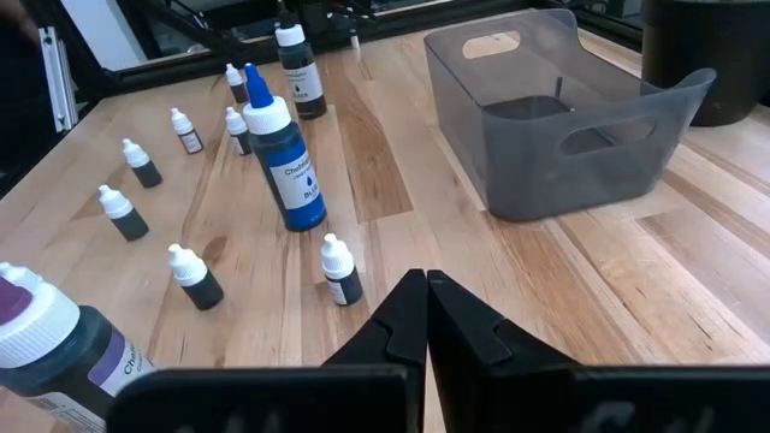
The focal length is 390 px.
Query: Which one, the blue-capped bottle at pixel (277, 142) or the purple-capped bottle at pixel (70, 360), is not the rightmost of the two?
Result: The purple-capped bottle
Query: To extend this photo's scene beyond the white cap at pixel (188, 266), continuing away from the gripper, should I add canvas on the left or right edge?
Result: Left
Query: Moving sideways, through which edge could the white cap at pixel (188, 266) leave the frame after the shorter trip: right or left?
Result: Left
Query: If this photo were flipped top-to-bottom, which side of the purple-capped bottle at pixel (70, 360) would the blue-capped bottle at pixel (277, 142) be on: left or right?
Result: Right
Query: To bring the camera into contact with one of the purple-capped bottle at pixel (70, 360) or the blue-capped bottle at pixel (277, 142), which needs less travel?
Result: The purple-capped bottle
